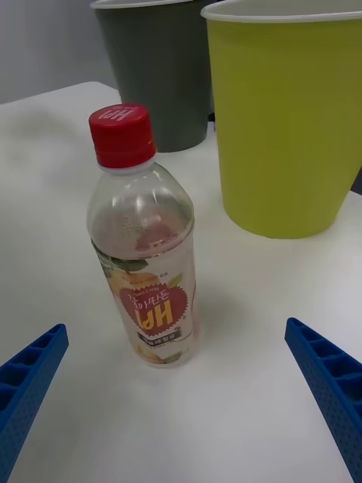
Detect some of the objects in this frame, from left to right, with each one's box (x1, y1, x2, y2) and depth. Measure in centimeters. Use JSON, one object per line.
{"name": "plastic bottle", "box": [87, 104, 199, 367], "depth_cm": 16.0}
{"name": "dark gray bucket", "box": [91, 0, 211, 152], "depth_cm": 44.3}
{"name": "yellow-green bucket", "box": [201, 0, 362, 238], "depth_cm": 23.9}

